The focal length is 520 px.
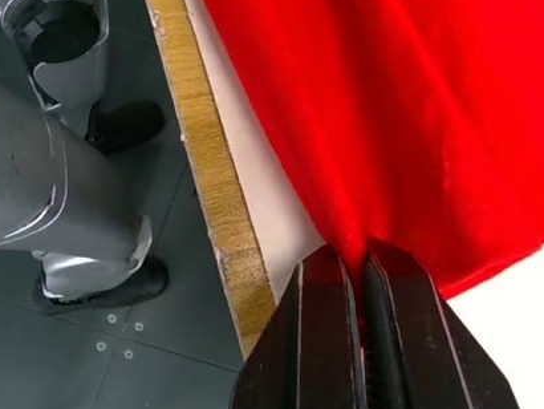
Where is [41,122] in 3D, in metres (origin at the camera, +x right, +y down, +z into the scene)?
(-0.147, -0.053, 0.347)

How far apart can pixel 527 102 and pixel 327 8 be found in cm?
5.0

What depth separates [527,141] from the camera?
107mm

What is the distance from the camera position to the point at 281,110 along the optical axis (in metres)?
0.112

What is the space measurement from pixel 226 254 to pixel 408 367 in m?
0.053

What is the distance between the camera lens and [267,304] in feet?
0.343

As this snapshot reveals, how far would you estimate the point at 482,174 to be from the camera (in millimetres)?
100

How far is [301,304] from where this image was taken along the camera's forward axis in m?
0.076

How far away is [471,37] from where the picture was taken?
114mm

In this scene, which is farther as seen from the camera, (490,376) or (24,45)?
(24,45)

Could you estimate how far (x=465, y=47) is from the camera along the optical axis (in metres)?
0.112

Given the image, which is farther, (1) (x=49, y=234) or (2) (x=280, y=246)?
(1) (x=49, y=234)

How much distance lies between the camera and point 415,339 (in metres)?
0.066

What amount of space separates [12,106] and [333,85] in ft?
0.882

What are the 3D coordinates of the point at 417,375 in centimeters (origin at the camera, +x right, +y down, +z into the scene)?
(1.8, 2.1, 6.1)

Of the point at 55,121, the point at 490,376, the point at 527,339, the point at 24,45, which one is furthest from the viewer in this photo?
the point at 24,45

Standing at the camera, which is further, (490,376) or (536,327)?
(536,327)

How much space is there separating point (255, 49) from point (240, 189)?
0.031m

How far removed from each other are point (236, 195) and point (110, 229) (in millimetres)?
366

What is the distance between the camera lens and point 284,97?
112mm

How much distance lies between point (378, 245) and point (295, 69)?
0.144 feet

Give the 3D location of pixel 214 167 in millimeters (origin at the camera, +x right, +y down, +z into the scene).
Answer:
(-12, -8, 113)

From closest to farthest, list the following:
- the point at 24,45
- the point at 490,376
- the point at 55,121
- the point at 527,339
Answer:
the point at 490,376, the point at 527,339, the point at 55,121, the point at 24,45
